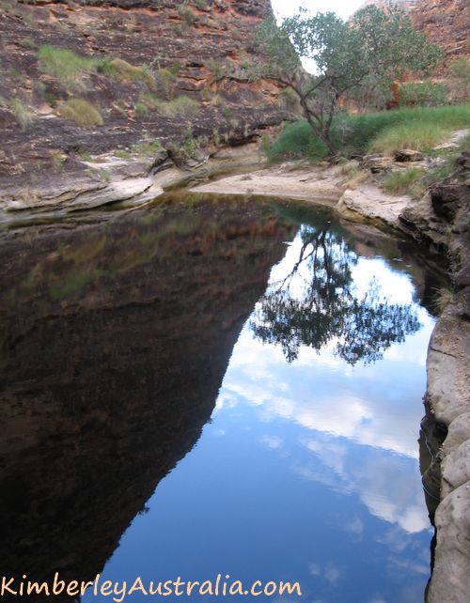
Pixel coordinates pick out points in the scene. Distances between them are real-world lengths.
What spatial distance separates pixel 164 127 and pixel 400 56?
986cm

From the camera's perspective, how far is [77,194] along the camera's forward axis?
14.2 meters

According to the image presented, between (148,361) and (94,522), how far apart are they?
253 cm

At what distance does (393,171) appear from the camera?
51.0 feet

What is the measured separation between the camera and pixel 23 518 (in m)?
3.49

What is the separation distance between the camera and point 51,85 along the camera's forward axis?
720 inches

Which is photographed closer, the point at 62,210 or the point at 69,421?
the point at 69,421

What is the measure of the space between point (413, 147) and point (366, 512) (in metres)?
14.9

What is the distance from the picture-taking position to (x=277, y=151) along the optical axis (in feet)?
78.9

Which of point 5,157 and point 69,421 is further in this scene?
point 5,157

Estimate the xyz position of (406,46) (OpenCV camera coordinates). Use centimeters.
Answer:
(685, -1019, 2145)

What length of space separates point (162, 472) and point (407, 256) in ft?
26.0

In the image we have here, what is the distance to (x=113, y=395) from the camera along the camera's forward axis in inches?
204

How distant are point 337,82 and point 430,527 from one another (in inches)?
801

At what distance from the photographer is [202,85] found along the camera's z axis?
88.1 ft

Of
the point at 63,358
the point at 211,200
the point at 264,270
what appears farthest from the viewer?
the point at 211,200

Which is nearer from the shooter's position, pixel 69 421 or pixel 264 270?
pixel 69 421

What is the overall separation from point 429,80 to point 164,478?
27475mm

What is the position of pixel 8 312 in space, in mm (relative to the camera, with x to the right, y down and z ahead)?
(-3047, 146, 7242)

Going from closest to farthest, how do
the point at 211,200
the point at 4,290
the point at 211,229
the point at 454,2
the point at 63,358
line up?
the point at 63,358, the point at 4,290, the point at 211,229, the point at 211,200, the point at 454,2

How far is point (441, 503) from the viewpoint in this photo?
2.95 m

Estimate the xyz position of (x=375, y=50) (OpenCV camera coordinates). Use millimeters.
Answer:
(5333, -9543, 20391)

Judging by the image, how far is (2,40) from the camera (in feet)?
61.6
